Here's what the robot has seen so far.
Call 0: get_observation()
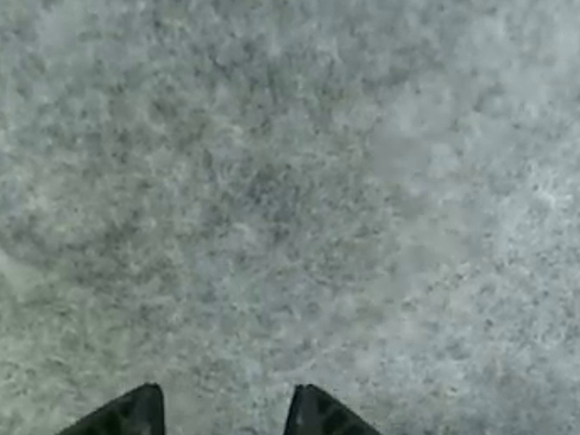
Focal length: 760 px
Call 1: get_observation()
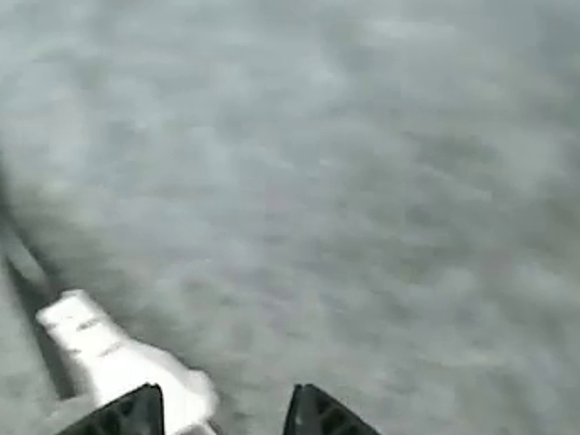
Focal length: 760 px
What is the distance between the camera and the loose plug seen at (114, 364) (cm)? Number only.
16.0

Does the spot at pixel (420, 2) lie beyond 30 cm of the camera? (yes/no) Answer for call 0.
No.

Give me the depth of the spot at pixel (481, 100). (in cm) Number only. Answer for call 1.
16.1

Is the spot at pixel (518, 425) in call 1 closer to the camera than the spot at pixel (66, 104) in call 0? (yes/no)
No.

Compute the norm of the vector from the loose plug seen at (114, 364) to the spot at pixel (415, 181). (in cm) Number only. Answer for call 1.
7.5

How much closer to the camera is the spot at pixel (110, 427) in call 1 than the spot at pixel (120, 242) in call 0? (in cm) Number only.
2.5

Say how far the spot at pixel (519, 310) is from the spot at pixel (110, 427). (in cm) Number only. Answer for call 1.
10.2

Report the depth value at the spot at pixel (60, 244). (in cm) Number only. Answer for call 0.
13.7

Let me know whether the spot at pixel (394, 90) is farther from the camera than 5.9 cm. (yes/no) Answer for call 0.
Yes.

